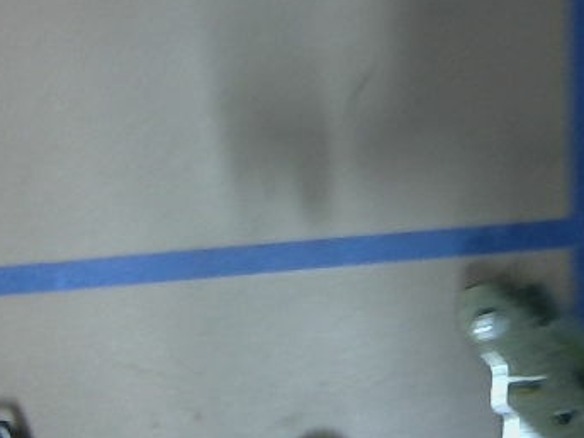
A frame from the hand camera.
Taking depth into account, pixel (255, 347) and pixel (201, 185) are 5.8 centimeters apart.
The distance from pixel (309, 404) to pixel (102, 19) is 14.2 centimeters.
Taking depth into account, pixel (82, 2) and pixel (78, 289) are 9.2 centimeters apart.
